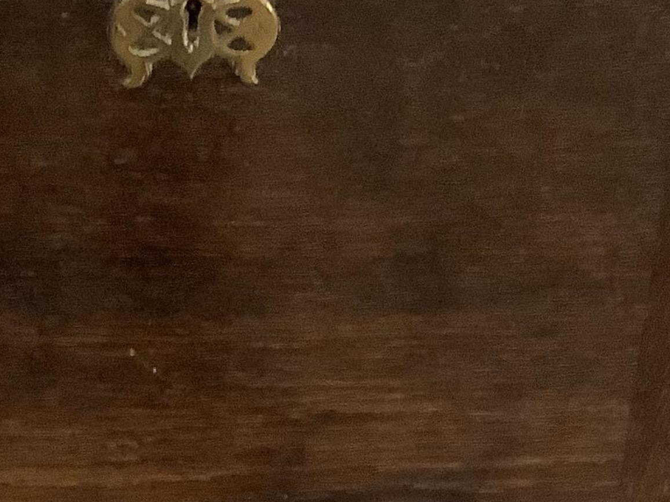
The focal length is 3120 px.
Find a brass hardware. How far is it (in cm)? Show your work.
Pixel: (192, 28)
Opposite edges: (111, 30), (278, 23)
Span in pixels = sqrt((278 - 111)**2 + (30 - 23)**2) = 167 px
Physical span ~ 6.6 cm
Depth = focal length * physical span / span in pixels = 3120 * 6.6 / 167 = 123.3 cm
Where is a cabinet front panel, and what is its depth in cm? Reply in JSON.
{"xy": [194, 326], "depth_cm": 129.9}
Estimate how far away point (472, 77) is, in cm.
125.1
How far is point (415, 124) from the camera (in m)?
1.259
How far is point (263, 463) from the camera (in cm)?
133.1
